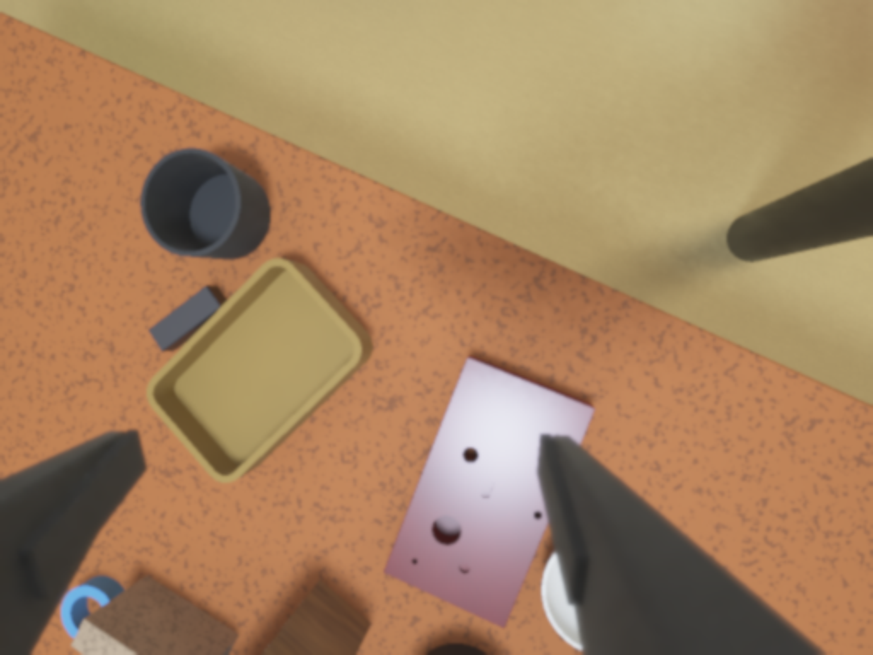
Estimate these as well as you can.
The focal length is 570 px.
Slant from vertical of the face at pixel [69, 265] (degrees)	90 degrees
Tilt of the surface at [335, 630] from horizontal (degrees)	90 degrees
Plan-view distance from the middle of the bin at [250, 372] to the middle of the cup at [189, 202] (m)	0.13 m
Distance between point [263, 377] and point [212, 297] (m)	0.07 m
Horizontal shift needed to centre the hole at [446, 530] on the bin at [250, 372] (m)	0.19 m
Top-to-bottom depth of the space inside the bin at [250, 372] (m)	0.03 m
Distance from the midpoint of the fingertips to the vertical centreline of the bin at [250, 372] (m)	0.17 m
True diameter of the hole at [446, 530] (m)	0.02 m
